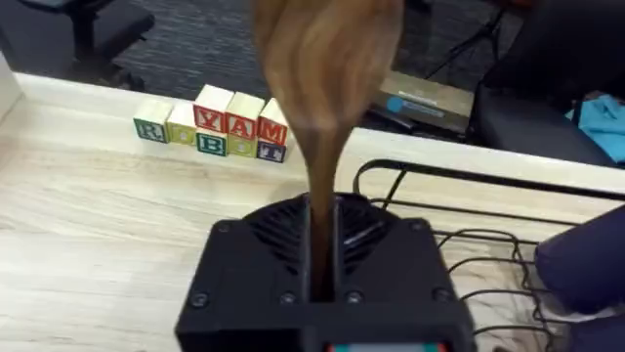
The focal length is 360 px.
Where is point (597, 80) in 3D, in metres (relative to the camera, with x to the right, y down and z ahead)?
(0.989, -0.319, 1.259)

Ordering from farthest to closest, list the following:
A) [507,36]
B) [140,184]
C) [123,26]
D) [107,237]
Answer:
[507,36] → [123,26] → [140,184] → [107,237]

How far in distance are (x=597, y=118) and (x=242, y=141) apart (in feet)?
5.921

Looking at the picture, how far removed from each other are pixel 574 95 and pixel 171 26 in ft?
6.140

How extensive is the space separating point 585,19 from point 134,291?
52.40 inches

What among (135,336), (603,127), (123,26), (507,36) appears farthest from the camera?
(507,36)

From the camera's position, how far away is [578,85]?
1272mm

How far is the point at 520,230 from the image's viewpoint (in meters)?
0.403

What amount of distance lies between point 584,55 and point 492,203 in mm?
1075

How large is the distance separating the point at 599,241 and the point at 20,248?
0.467 m

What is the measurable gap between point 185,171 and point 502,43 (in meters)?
2.482

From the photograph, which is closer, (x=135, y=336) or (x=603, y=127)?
(x=135, y=336)

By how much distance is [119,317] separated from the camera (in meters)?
0.265

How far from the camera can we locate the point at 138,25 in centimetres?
102.4

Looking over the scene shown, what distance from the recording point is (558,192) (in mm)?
329

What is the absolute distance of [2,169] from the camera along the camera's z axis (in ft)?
1.028

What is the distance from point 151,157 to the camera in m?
0.354

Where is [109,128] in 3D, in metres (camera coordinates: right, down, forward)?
(-0.211, -0.043, 0.363)

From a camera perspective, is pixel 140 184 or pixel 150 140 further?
pixel 150 140

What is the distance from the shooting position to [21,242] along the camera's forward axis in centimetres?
28.1

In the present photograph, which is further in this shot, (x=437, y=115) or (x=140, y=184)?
(x=437, y=115)

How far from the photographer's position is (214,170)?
0.361 meters

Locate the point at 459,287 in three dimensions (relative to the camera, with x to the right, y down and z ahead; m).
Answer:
(0.137, 0.112, 0.342)
